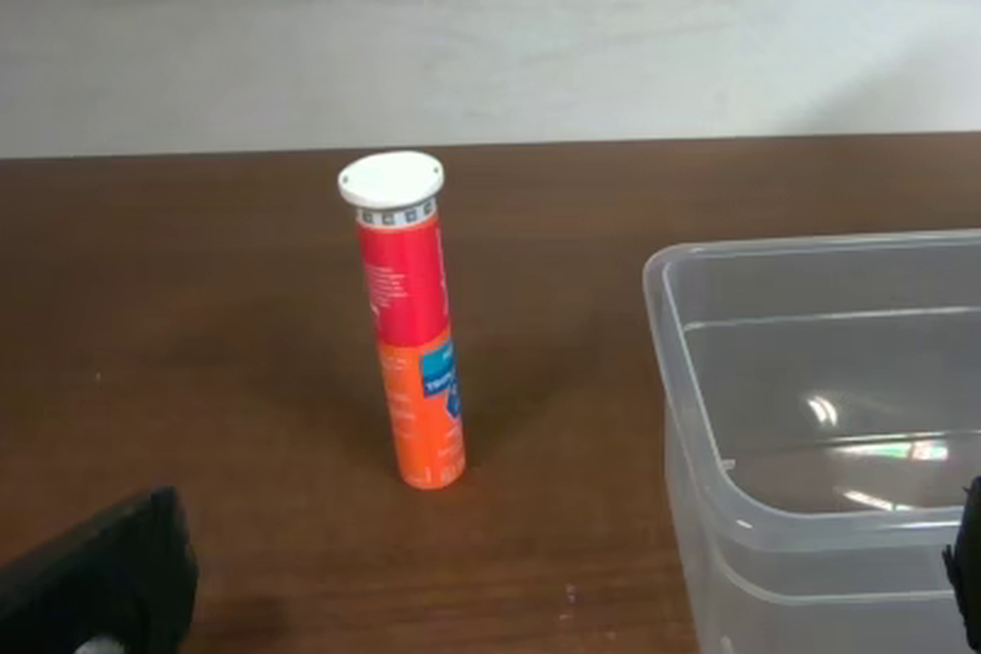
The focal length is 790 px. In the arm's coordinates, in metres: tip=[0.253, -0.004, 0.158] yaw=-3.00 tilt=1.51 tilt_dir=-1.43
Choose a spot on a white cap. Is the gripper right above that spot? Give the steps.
White cap: pixel (388, 181)
Where the gripper would land: below the image
Offset right in the image ≈ -0.064 m
Offset up in the image ≈ 0.173 m
Image right, in the arm's axes = (cos(yaw), sin(yaw)) = (cos(-3.00), sin(-3.00)) = (-0.990, -0.141)
Image up, in the arm's axes = (-sin(yaw), cos(yaw)) = (0.141, -0.990)
Move = offset right × image right + offset up × image up = -0.064 × (-0.990, -0.141) + 0.173 × (0.141, -0.990) = (0.088, -0.162) m
Target = tip + move = (0.253, -0.004) + (0.088, -0.162) = (0.341, -0.166) m
Length of the move = √(0.088² + (-0.162)²) = 0.184 m
Lined up (within 0.02 m)? 0.184 ≥ 0.02, so no
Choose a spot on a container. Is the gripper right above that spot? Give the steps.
Container: pixel (889, 365)
Where the gripper would land: below the image
Offset right in the image ≈ 0.126 m
Offset up in the image ≈ 0.191 m
Image right, in the arm's axes = (cos(yaw), sin(yaw)) = (cos(-3.00), sin(-3.00)) = (-0.990, -0.141)
Image up, in the arm's axes = (-sin(yaw), cos(yaw)) = (0.141, -0.990)
Move = offset right × image right + offset up × image up = 0.126 × (-0.990, -0.141) + 0.191 × (0.141, -0.990) = (-0.098, -0.207) m
Target = tip + move = (0.253, -0.004) + (-0.098, -0.207) = (0.155, -0.211) m
Length of the move = √((-0.098)² + (-0.207)²) = 0.229 m
Lined up (within 0.02 m)? 0.229 ≥ 0.02, so no
